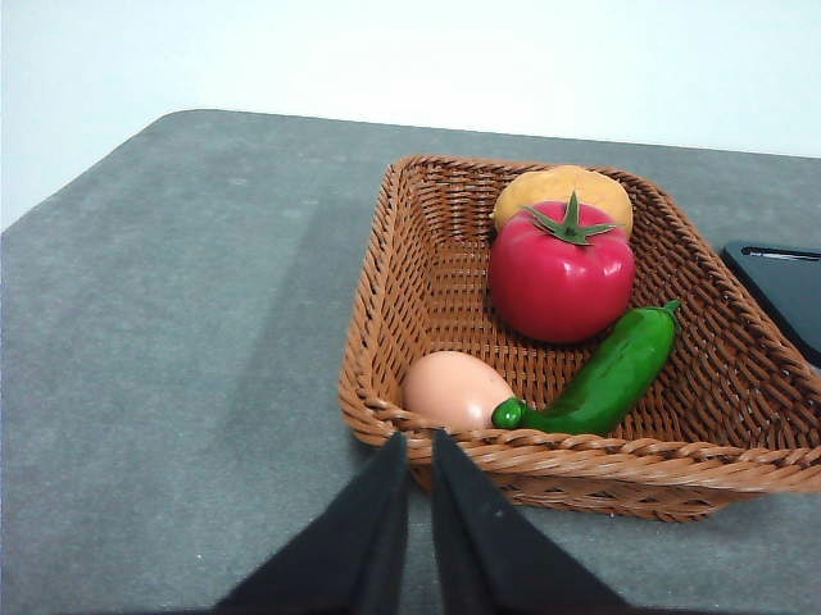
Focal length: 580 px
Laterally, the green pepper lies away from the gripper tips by 0.09m to the right.
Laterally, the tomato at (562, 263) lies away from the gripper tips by 0.07m to the right.
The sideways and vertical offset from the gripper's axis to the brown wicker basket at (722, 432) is 0.14m to the right and 0.08m down.
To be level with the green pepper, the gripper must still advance 0.14m.
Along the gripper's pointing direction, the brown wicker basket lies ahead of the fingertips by 0.13m.
